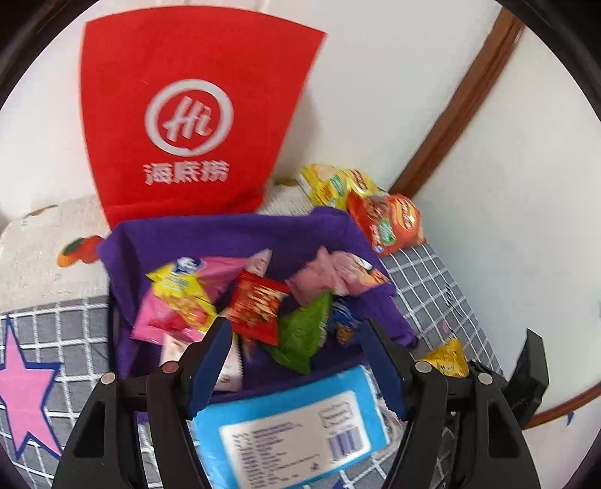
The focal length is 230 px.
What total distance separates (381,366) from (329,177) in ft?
1.17

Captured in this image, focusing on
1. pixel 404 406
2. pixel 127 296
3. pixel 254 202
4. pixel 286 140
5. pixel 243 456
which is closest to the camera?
pixel 404 406

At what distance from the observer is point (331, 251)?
13.31 inches

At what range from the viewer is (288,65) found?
0.16 metres

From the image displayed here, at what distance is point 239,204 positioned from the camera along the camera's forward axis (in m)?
0.30

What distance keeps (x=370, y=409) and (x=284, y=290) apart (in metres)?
0.14

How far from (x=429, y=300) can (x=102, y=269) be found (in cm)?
50.8

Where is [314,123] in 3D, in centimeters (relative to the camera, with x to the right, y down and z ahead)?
(3.2, -24.8, 36.1)

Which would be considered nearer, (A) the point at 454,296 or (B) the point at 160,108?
(B) the point at 160,108

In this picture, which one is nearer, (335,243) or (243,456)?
(243,456)

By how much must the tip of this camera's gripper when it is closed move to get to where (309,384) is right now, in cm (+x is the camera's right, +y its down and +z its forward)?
(1.0, 6.6, 4.0)

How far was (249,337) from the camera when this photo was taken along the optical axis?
198 millimetres

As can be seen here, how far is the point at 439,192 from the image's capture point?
54.4 cm

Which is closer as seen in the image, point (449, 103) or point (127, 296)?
point (127, 296)

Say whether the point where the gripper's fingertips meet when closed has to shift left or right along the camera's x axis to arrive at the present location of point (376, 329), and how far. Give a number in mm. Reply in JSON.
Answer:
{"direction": "right", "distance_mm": 37}

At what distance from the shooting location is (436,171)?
21.03 inches

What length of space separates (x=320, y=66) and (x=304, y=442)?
45.8 cm

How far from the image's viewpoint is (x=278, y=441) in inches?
5.19

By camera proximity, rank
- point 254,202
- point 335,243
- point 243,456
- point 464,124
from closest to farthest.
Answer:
point 243,456 → point 254,202 → point 335,243 → point 464,124

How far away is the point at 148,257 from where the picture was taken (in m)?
0.23

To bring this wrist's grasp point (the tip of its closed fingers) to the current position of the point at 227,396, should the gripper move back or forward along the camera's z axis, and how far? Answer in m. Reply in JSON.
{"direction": "forward", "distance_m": 0.026}

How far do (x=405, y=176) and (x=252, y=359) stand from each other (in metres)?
0.63

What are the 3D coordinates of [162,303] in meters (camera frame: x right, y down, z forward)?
(-0.119, 0.037, 0.178)

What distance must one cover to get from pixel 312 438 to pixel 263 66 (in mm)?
318

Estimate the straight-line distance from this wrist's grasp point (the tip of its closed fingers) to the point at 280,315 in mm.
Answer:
130

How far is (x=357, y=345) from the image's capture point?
251 millimetres

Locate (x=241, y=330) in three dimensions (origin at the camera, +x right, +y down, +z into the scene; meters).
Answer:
(-0.048, 0.059, 0.190)
